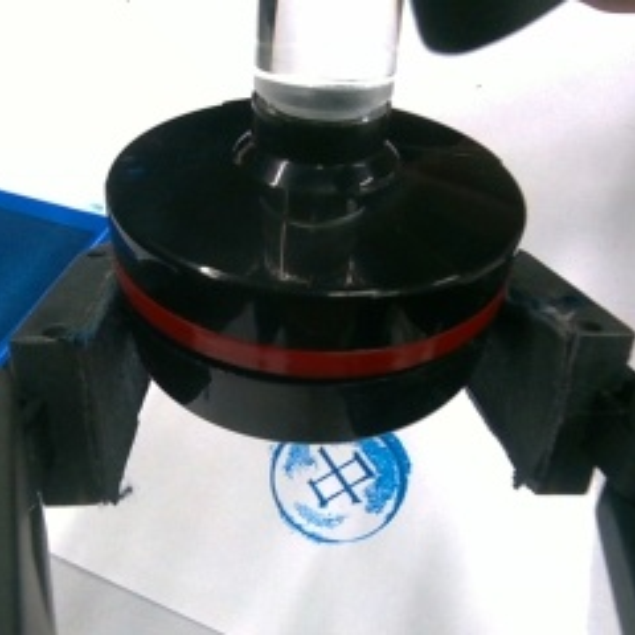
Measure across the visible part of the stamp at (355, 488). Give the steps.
Actual size ≈ 3.9 cm
Edge pixels: (274, 497), (406, 484)
Size in pixels = √((406 - 274)² + (497 - 484)²) = 133 px
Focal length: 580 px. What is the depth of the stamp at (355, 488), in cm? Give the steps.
Depth = focal length · actual size / size in pixels = 580 · 3.9 / 133 = 17.0 cm
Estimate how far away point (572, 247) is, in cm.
22.7
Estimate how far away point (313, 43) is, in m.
0.06
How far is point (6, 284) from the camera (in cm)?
21.3
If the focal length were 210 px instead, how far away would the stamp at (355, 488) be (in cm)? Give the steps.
Depth = focal length · actual size / size in pixels = 210 · 3.9 / 133 = 6.2 cm
